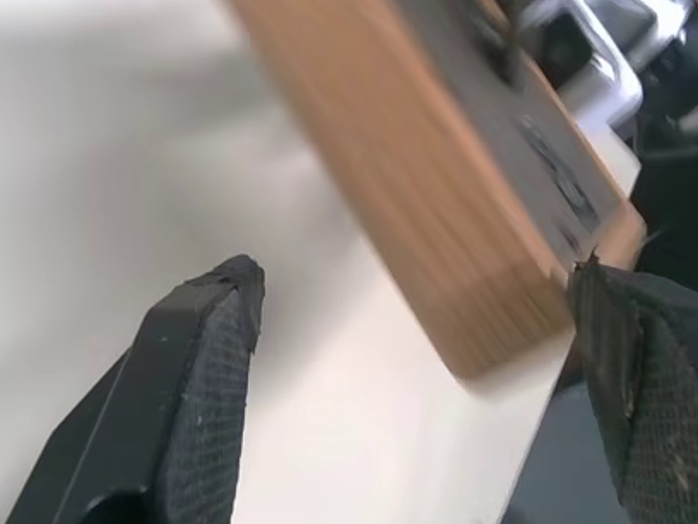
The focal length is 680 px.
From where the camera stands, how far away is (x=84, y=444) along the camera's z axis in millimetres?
65

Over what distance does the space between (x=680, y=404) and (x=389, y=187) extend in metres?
0.058

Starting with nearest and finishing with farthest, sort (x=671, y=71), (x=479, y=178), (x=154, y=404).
(x=154, y=404) → (x=479, y=178) → (x=671, y=71)

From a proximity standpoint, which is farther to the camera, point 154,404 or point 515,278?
point 515,278

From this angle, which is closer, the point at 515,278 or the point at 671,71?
the point at 515,278

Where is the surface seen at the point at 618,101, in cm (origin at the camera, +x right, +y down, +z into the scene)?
(9.7, -5.8, 23.9)

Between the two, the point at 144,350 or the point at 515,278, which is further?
the point at 515,278

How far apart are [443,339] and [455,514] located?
17.8 cm

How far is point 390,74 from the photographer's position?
0.110m

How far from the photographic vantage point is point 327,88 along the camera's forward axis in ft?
0.379

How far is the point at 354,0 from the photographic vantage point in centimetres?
11.2

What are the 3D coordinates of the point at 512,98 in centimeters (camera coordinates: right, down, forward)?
(3.9, -3.9, 15.7)

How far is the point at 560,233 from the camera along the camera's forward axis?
0.120 meters

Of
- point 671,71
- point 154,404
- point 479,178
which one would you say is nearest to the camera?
point 154,404

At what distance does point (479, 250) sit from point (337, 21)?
0.046 m

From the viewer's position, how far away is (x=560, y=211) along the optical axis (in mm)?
128

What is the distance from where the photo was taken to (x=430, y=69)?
111 millimetres

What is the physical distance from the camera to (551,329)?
0.108m

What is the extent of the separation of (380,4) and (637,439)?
77 millimetres

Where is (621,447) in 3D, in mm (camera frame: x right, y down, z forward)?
(34, 23, 84)

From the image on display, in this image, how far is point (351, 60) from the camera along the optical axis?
113 mm

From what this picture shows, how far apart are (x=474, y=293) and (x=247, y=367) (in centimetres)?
4.0

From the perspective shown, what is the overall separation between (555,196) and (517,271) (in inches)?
1.24
